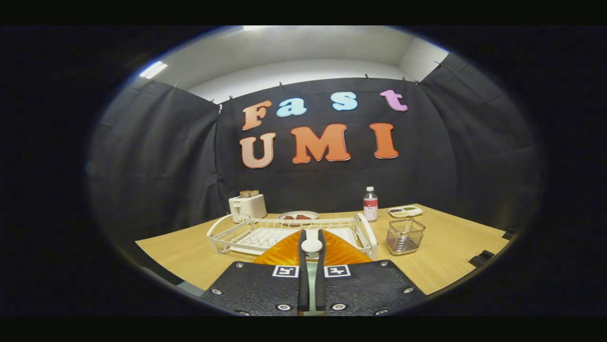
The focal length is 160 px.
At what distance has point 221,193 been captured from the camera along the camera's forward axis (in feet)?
3.30

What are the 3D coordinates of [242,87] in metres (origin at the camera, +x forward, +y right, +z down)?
(1.135, -0.605, -0.969)

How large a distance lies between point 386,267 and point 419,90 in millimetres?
1360

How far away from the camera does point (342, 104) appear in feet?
2.91

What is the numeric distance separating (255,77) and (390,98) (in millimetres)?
1216

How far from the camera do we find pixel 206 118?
0.93 m

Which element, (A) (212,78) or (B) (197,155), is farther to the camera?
(A) (212,78)

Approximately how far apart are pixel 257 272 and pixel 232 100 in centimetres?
140.0

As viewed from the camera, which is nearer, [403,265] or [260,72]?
[403,265]

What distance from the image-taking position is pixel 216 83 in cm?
119.4

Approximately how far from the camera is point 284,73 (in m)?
1.10

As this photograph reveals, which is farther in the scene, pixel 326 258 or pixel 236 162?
pixel 236 162

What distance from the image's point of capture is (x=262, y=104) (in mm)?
990

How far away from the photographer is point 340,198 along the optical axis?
878 mm

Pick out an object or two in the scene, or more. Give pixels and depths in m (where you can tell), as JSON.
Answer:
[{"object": "orange plate", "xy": [280, 254], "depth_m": 0.091}, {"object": "white wire dish rack", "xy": [237, 235]}, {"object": "light wooden table", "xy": [455, 247]}, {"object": "white toaster", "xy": [248, 206], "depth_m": 0.646}, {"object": "red label", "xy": [370, 204], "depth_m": 0.585}, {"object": "wire mesh basket", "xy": [404, 236]}]

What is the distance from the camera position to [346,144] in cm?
87.8

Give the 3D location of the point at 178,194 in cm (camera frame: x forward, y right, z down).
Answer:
(71.5, -79.9, 12.5)

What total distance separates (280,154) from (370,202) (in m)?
0.62
